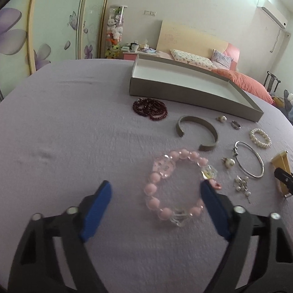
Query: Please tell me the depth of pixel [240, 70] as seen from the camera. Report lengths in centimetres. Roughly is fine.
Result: Approx. 197 centimetres
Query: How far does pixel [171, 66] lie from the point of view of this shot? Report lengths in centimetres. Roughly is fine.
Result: Approx. 37 centimetres
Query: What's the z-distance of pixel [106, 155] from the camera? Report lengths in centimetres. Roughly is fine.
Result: Approx. 15 centimetres
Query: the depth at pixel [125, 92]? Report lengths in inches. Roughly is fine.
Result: Approx. 9 inches
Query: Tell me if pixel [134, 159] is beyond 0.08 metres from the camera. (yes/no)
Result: Yes
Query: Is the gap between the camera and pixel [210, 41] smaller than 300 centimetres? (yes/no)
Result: Yes
